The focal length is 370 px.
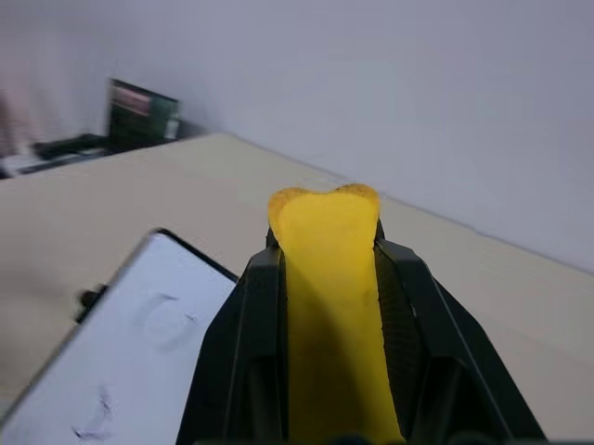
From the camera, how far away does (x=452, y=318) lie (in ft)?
0.22

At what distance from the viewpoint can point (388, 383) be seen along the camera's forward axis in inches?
3.13

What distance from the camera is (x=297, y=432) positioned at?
78 millimetres

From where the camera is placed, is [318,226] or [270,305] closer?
[270,305]

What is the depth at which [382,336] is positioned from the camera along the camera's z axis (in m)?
0.09

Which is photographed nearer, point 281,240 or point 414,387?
point 414,387

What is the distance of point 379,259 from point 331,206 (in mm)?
19

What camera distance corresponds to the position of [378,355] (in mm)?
83

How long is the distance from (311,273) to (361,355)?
22 mm

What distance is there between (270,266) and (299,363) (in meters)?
0.02

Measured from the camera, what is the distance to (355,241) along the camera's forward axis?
0.09 metres

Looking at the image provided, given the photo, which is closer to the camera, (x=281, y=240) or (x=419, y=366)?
(x=419, y=366)

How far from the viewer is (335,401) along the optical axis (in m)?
0.08

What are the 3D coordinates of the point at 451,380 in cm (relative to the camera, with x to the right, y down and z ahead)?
(2.7, 2.7, 6.1)

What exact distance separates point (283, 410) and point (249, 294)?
0.071 feet

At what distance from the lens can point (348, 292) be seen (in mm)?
88

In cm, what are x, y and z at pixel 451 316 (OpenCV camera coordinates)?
(2.9, 1.7, 6.6)
